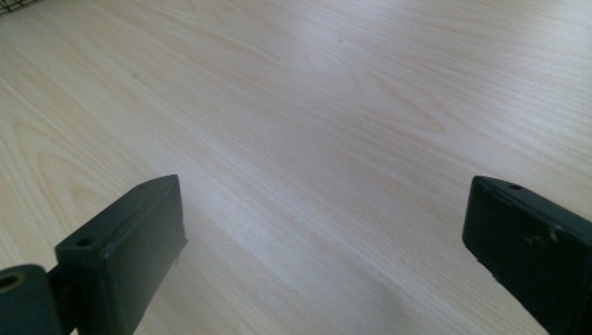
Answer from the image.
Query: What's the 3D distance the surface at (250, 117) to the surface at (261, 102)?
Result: 0.6 in.
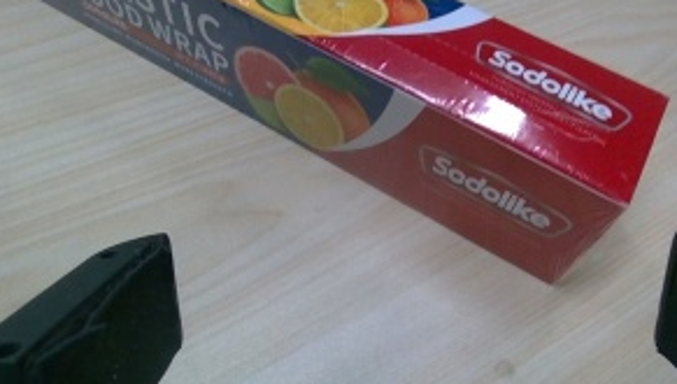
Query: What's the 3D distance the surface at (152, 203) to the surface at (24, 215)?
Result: 1.7 in.
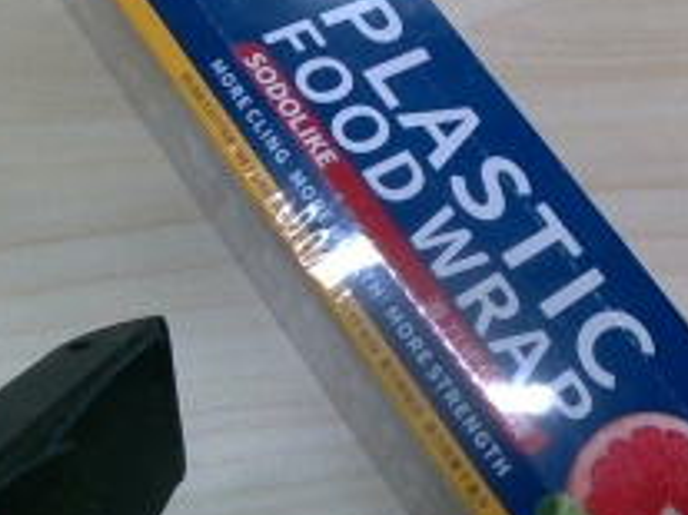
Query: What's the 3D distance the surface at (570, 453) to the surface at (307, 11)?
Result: 3.5 in.
